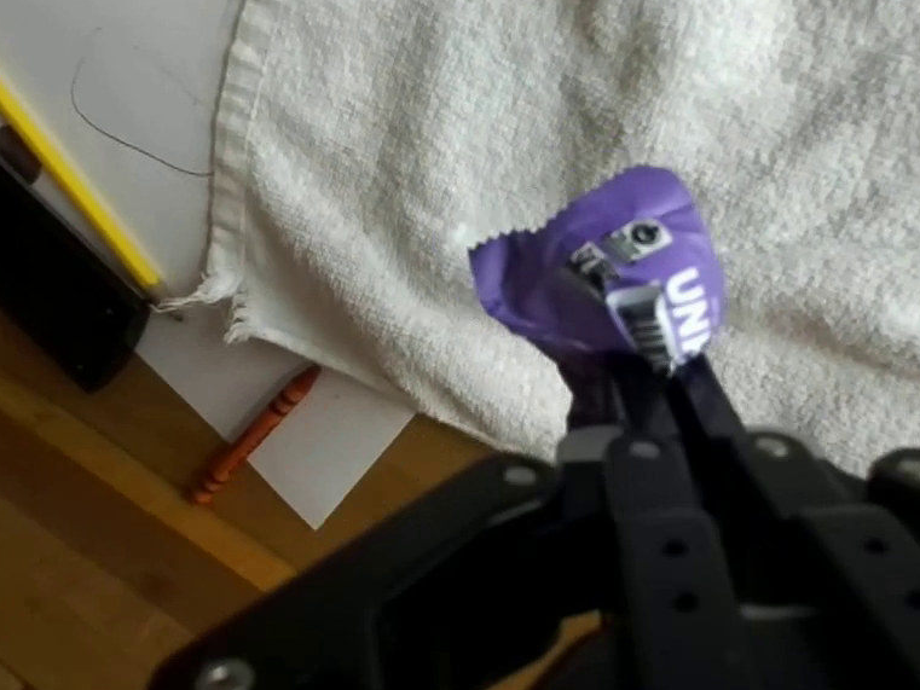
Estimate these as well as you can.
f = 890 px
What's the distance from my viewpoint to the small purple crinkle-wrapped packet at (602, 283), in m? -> Estimated at 0.150 m.
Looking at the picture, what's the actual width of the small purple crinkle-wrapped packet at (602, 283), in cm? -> It measures about 3.8 cm.
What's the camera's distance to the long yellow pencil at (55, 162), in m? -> It's 0.334 m away.
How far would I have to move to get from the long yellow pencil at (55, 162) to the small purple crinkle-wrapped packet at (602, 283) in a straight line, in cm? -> ~26.6 cm
